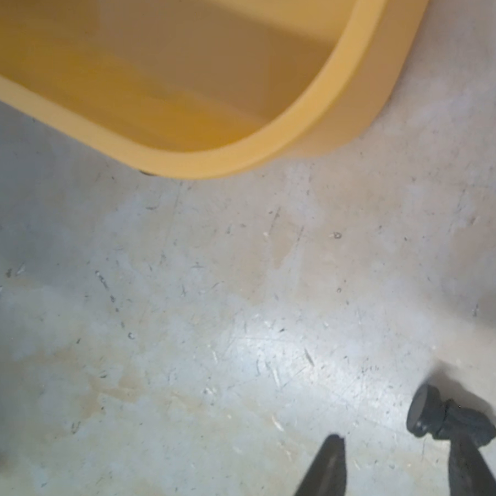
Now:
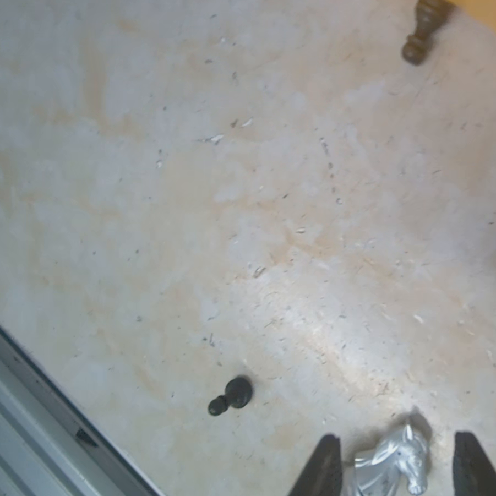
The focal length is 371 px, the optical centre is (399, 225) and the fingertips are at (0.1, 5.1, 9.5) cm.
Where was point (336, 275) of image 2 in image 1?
[149, 415]
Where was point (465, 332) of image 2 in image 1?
[285, 453]
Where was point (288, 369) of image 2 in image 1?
out of view
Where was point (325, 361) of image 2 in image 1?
out of view
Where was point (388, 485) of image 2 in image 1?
out of view
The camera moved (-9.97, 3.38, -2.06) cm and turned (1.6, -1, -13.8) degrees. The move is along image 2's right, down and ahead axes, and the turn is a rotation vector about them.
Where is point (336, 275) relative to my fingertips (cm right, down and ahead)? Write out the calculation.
In image 1: (149, 415)
Lens distortion: small
With the camera's turn undone = (149, 415) rotated by (-1.6, 1, 13.8) degrees = (116, 361)
Shift in x = 116 − 336 = -220 px
Pixels from centre = 116 − 399 = -283 px
Depth = (focal length × move right − pixels from centre × move ahead) / shift = (371 × (-9.97) − (-283) × (-2.06)) / (-220) = (-3698.87 − 582.98) / (-220) = -4281.85 / (-220) = 19.5 cm
Right of the camera = (x − centre x) × depth / focal length = (336 − 399) × 19.5 / 371 = -3.3 cm
Down from the camera = (y − centre y) × depth / focal length = (275 − 225) × 19.5 / 371 = 2.6 cm
From the fingertips = (right, down, depth) − fingertips = (-3.3, 2.6, 19.5) − (0.1, 5.1, 9.5) = (-3.4, -2.5, 10.0) cm
Would the fingertips close on that exact spot? no
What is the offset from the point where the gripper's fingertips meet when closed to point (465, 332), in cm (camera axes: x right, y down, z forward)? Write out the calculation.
In image 1: (285, 453)
Lens distortion: small
With the camera's turn undone = (285, 453) rotated by (-1.6, 1, 13.8) degrees = (237, 432)
Shift in x = 237 − 465 = -228 px
Pixels from centre = 237 − 399 = -162 px
Depth = (focal length × move right − pixels from centre × move ahead) / shift = (371 × (-9.97) − (-162) × (-2.06)) / (-228) = (-3698.87 − 333.72) / (-228) = -4032.59 / (-228) = 17.7 cm
Right of the camera ≈ 3.2 cm
Down from the camera ≈ 4.8 cm
From the fingertips = (right, down, depth) − fingertips = (3.2, 4.8, 17.7) − (0.1, 5.1, 9.5) = (3.1, -0.3, 8.2) cm
Would the fingertips close on that exact spot? no
